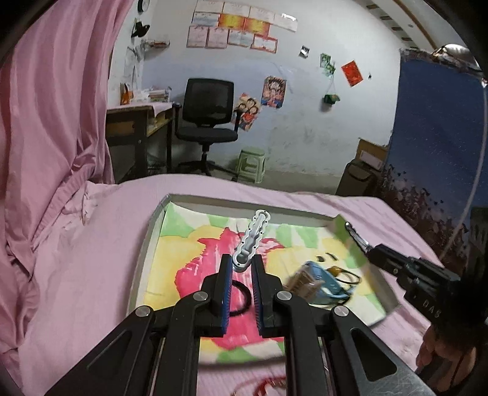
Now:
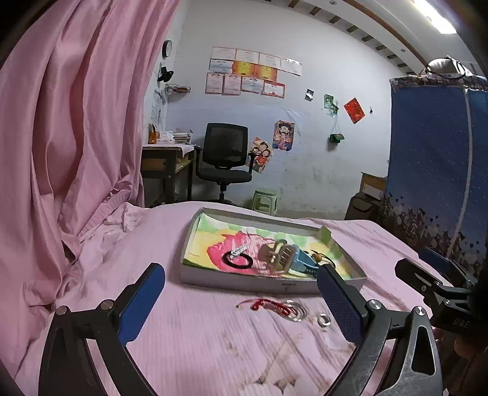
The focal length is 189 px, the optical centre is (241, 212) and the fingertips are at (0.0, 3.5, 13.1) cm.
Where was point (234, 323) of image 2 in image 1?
out of view
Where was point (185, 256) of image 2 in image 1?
[139, 300]
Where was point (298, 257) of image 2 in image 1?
[321, 287]
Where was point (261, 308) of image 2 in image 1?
[269, 391]
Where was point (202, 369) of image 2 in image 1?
out of view
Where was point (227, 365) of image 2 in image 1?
out of view
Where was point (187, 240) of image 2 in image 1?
[142, 261]
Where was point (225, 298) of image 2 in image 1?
[211, 383]
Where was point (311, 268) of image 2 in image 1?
[338, 298]
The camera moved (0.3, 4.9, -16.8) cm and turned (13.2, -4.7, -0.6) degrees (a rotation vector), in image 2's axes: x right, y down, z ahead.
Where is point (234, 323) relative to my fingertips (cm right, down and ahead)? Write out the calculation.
Same point in image 1: out of view, so can't triangulate
Estimated depth: about 20.1 cm
Right of the camera: about -0.8 cm
Down from the camera: about 13.5 cm
Offset = (right, down, depth) - fingertips = (-0.8, 13.5, 20.1) - (0.0, 3.5, 13.1) = (-0.8, 10.0, 7.0) cm
Would the fingertips close on that exact spot? no
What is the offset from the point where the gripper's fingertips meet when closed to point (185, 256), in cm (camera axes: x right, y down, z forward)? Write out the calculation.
Same point in image 1: (139, 300)
Lens distortion: too large to triangulate
Estimated depth: about 29.6 cm
Right of the camera: about -9.1 cm
Down from the camera: about 7.3 cm
Offset = (right, down, depth) - fingertips = (-9.1, 7.3, 29.6) - (0.0, 3.5, 13.1) = (-9.1, 3.8, 16.5) cm
Would the fingertips close on that exact spot? no
